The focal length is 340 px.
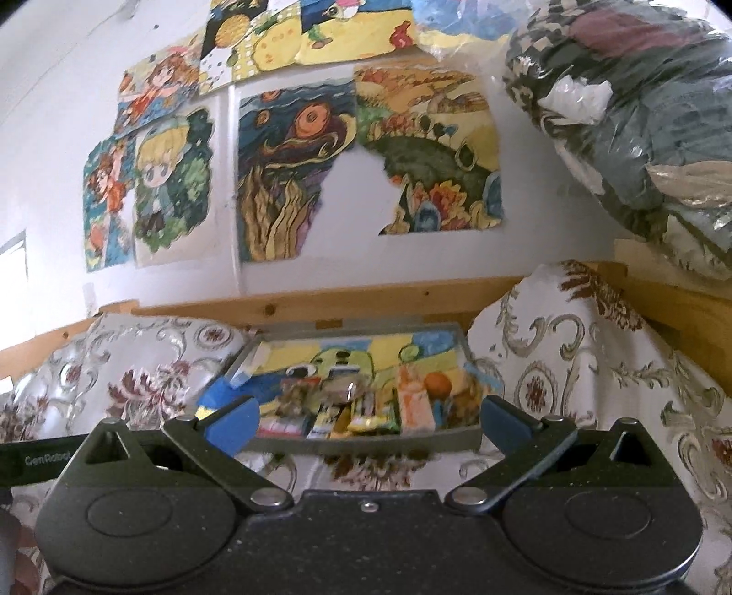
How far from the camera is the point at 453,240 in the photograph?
0.62 meters

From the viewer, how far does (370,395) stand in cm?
42.3

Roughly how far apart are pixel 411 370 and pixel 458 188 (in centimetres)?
36.8

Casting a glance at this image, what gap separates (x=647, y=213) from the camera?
308 mm

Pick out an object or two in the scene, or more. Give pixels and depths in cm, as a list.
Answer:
- floral cushion (571,357): 30.1 cm

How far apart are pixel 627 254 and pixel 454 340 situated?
373 mm

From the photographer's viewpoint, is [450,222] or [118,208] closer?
[450,222]

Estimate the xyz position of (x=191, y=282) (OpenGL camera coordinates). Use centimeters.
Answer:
(-40.5, 7.6, -70.1)

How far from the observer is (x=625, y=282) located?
0.48 m

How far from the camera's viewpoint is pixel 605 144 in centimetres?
31.1

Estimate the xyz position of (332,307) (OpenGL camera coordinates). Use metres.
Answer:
(-0.067, 0.016, -0.606)

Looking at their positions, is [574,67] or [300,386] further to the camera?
[300,386]

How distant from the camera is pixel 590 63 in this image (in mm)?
255

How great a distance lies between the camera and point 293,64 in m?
0.57

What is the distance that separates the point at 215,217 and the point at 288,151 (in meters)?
0.21

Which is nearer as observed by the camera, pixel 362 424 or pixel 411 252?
pixel 362 424

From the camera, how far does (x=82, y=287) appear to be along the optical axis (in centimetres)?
75.9

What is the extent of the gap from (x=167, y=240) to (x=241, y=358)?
1.287ft
